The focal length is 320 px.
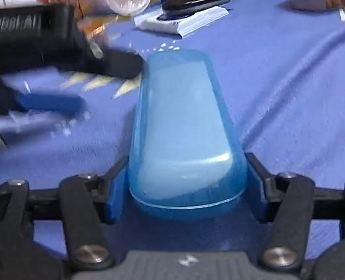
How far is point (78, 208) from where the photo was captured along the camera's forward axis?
0.081m

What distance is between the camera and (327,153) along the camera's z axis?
6.50 inches

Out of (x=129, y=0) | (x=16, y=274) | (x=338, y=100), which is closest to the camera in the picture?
(x=16, y=274)

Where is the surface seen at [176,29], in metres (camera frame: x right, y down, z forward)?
(0.005, -0.129, 0.359)

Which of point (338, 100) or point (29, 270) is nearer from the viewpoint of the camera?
point (29, 270)

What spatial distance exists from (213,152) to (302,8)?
0.896 ft

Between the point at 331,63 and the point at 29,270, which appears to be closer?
the point at 29,270

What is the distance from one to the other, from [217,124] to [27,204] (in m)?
0.080

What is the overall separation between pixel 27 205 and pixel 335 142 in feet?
0.527

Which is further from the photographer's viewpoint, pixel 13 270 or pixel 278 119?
pixel 278 119

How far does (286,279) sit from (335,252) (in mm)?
13

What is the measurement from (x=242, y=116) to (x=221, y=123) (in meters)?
0.088

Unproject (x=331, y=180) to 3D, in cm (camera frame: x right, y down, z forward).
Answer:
(8.1, 2.4, 15.1)

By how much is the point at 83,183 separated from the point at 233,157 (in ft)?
0.175

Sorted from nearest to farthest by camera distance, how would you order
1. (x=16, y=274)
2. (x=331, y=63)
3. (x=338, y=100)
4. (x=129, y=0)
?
(x=16, y=274), (x=338, y=100), (x=331, y=63), (x=129, y=0)

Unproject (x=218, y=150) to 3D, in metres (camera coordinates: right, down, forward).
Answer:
(0.017, 0.004, 0.118)

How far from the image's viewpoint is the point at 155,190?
0.113 metres

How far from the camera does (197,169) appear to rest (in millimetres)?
113

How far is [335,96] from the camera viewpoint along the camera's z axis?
19.9 cm

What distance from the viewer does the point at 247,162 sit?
120mm

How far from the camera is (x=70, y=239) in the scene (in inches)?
2.67

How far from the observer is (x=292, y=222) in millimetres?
73

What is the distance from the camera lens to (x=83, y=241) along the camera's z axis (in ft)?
0.220
